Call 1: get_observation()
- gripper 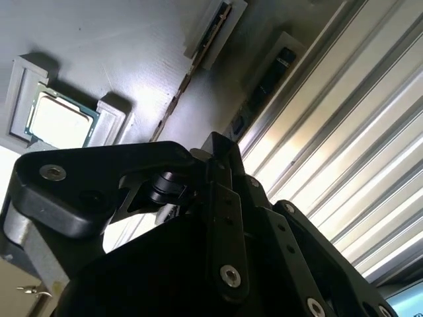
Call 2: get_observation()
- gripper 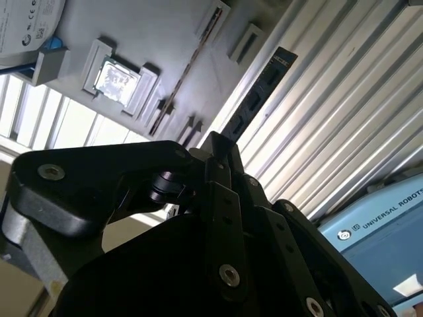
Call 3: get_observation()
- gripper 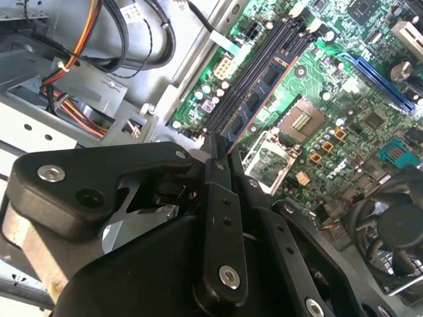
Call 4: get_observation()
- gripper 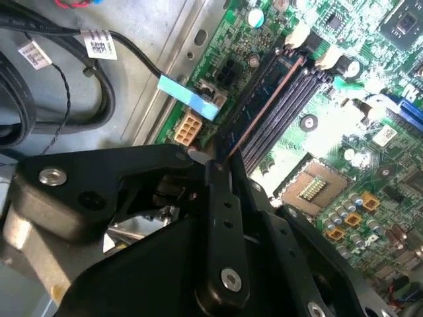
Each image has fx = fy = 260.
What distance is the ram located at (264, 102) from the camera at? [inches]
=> 5.1 inches
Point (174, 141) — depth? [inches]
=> 6.8 inches
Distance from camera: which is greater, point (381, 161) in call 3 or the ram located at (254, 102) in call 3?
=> point (381, 161) in call 3
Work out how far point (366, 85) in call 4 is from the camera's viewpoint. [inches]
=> 6.2 inches
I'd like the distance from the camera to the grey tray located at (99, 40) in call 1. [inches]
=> 5.7 inches
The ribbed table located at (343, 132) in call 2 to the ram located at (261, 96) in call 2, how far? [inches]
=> 8.1 inches
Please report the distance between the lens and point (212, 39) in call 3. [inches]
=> 9.0 inches
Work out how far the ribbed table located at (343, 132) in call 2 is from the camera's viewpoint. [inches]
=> 11.8 inches
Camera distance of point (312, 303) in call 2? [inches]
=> 2.5 inches
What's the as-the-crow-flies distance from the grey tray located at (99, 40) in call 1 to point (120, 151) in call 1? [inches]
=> 3.5 inches
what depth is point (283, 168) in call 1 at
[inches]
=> 7.7 inches
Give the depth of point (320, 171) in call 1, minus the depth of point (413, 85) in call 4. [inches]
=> 1.5 inches
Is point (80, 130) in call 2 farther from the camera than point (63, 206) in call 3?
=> yes
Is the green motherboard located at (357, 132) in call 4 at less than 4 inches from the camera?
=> no
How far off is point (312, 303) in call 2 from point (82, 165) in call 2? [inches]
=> 2.9 inches
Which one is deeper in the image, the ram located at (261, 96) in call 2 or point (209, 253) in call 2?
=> the ram located at (261, 96) in call 2
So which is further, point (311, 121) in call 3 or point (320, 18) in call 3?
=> point (311, 121) in call 3
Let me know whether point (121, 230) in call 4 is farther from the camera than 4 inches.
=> yes
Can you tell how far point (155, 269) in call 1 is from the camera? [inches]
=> 2.6 inches
